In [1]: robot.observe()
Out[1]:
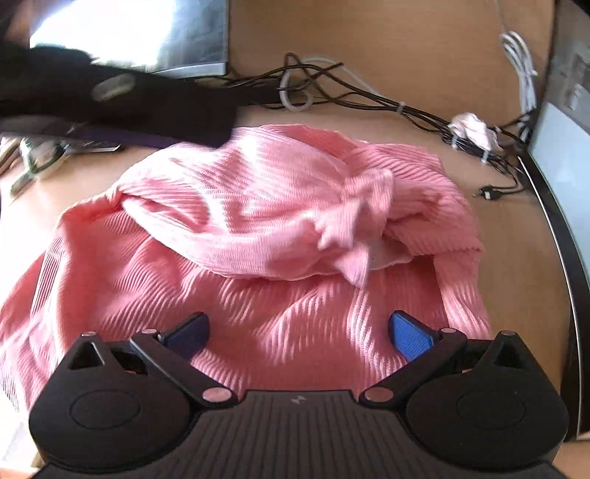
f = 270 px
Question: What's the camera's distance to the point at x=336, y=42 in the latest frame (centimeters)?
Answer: 32.1

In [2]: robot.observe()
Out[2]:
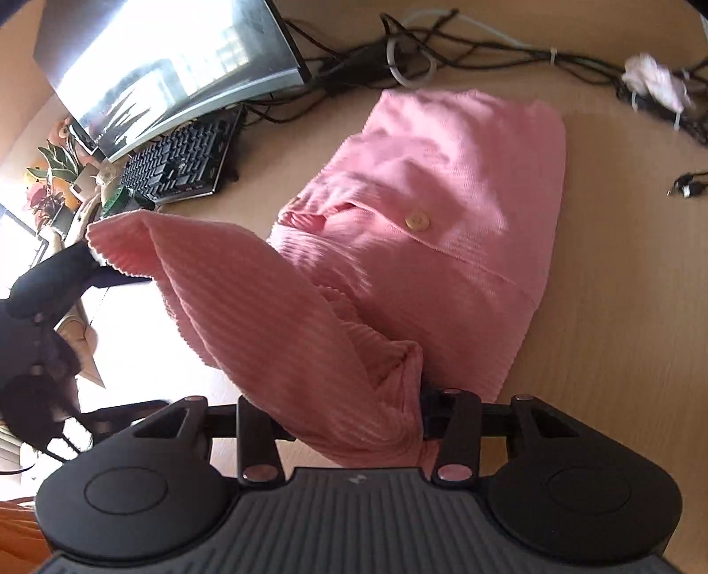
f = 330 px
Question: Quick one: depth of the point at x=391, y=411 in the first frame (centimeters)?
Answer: 5.3

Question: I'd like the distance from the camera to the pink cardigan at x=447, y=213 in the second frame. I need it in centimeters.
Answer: 15.7

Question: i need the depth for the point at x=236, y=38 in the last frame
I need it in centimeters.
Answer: 20.6

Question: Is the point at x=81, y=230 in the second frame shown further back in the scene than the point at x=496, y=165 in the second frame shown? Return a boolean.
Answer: True

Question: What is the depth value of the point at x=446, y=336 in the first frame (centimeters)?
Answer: 8.3

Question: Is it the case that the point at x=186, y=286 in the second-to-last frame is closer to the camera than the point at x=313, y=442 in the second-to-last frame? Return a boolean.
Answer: False

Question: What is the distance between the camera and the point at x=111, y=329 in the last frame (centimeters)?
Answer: 37.5

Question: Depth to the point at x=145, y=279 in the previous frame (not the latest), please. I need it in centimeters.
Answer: 13.3

